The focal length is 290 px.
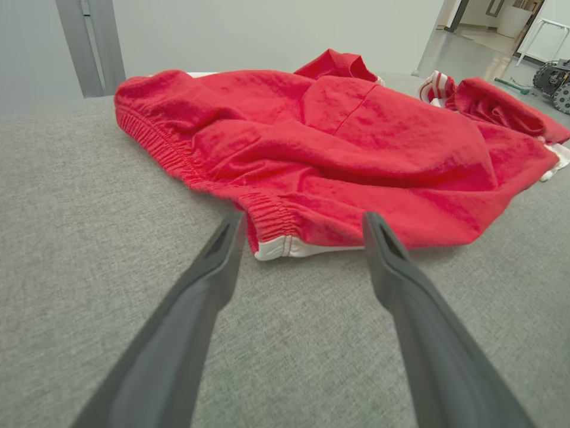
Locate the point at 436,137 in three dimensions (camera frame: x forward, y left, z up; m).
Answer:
(0.200, -0.108, 0.055)

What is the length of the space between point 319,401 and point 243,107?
0.209 metres

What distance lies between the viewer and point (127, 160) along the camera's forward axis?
0.205 metres

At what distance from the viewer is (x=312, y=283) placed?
0.156 metres

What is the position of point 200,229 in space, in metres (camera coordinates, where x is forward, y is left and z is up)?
(0.169, 0.048, -0.009)

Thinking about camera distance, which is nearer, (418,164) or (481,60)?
(418,164)

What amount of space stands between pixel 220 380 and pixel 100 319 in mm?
58

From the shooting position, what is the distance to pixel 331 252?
17.1 cm

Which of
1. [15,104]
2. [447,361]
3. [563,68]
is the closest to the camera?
[447,361]

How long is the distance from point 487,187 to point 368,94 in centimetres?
11.7

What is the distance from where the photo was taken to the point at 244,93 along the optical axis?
256 millimetres

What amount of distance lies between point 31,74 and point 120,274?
1.753ft

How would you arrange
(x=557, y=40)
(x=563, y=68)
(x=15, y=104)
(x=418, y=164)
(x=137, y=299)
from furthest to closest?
(x=557, y=40), (x=563, y=68), (x=15, y=104), (x=418, y=164), (x=137, y=299)

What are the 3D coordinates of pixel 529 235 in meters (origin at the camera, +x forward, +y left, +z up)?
(0.222, -0.197, -0.018)

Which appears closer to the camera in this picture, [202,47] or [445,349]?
[445,349]

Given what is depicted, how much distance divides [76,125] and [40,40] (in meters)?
0.364

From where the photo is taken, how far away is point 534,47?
8.784 ft

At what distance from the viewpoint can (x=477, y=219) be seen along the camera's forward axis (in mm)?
177

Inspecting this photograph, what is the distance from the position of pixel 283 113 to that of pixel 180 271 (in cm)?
16.2

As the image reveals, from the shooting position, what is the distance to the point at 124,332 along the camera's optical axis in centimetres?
12.5

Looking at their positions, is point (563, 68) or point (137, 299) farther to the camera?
point (563, 68)

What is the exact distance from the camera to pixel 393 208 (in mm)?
183

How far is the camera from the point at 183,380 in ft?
0.206
